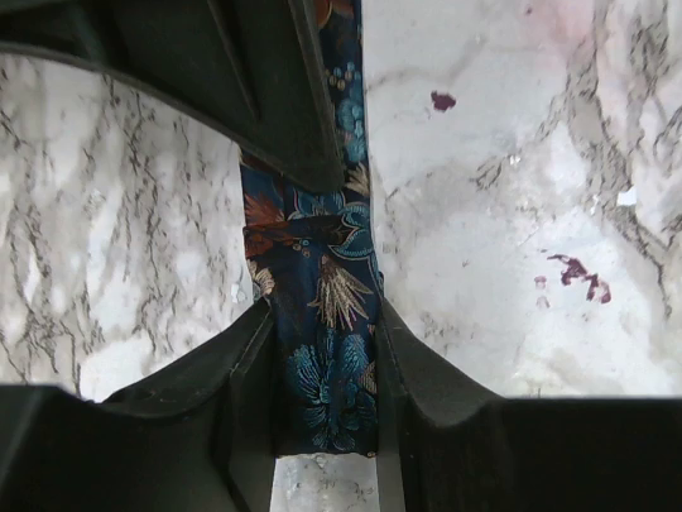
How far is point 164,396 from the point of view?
0.242 ft

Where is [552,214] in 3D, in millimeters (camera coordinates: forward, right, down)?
(179, 77, -15)

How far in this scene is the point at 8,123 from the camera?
201mm

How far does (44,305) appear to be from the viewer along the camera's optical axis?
0.628 ft

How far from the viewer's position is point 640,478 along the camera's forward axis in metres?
0.030

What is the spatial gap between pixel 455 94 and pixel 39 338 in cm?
18.5

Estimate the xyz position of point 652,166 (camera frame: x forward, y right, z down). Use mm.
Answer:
(178, 114, -33)

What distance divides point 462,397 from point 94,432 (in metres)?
0.050

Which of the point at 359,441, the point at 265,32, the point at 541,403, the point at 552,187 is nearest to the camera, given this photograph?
the point at 541,403

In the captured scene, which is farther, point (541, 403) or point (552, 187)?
point (552, 187)

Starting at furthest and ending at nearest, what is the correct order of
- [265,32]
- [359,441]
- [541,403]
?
[265,32] > [359,441] > [541,403]

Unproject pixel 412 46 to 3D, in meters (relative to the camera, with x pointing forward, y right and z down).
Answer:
(0.191, 0.028, -0.082)

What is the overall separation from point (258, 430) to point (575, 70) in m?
0.171

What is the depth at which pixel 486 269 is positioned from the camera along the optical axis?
0.179 m

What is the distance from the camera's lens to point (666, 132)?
179 mm

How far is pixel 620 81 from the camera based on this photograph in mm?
182

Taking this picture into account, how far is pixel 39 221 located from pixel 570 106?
210 millimetres

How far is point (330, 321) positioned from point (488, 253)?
3.44 inches

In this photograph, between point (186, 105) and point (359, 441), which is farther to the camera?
point (186, 105)

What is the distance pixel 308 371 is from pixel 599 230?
12.5 centimetres

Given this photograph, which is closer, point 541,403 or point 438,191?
point 541,403

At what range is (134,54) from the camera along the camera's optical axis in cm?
14.2

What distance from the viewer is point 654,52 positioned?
0.598ft
